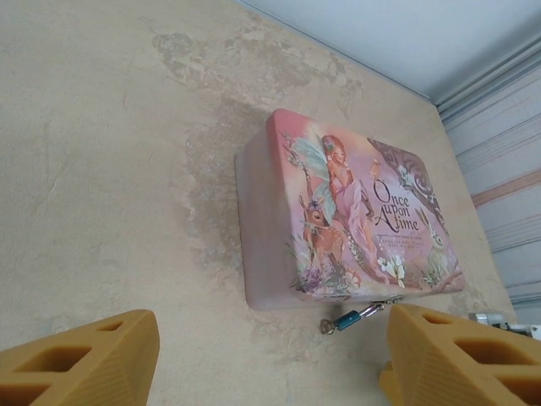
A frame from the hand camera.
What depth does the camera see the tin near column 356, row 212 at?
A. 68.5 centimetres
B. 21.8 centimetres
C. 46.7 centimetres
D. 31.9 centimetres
D.
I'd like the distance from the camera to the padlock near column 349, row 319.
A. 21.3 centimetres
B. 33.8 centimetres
B.
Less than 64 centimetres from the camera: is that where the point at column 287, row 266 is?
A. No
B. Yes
B.
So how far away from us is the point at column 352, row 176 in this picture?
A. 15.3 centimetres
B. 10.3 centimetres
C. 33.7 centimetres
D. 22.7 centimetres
C.
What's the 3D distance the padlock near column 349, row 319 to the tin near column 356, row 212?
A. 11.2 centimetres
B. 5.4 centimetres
A.
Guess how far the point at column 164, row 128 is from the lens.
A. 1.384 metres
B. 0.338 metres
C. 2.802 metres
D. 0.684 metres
B.
